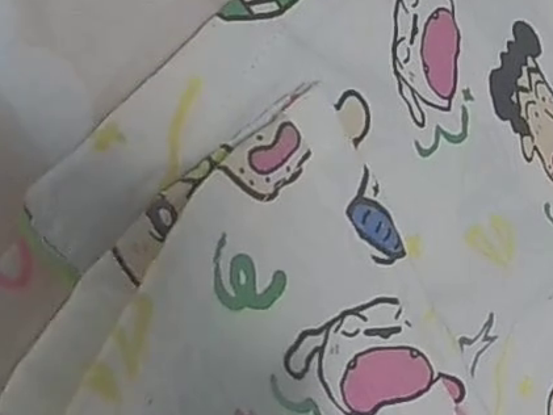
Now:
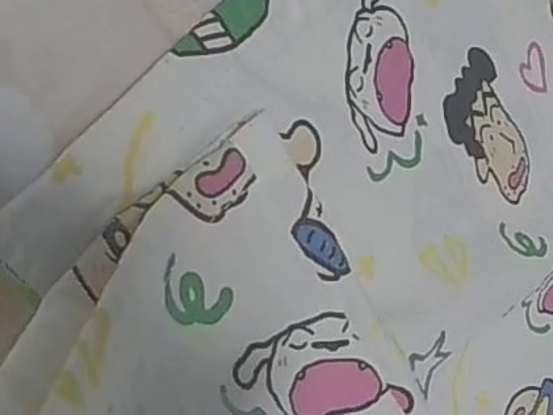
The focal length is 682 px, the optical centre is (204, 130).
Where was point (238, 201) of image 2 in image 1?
[292, 178]
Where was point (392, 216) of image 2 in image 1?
[439, 193]
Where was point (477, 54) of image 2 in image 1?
[522, 28]
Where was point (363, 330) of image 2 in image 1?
[415, 316]
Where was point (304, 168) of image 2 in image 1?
[355, 142]
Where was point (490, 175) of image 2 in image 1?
[535, 153]
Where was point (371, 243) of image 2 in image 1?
[419, 222]
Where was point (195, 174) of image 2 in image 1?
[247, 148]
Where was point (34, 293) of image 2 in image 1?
[74, 271]
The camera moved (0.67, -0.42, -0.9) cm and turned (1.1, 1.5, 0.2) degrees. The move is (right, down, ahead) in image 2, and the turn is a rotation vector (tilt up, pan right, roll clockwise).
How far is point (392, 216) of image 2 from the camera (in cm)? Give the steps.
Same point in image 1: (439, 193)
Lens distortion: too large to triangulate
Depth ≈ 20.5 cm
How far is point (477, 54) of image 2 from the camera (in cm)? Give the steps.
Same point in image 1: (522, 28)
Lens distortion: too large to triangulate
Depth ≈ 24.7 cm
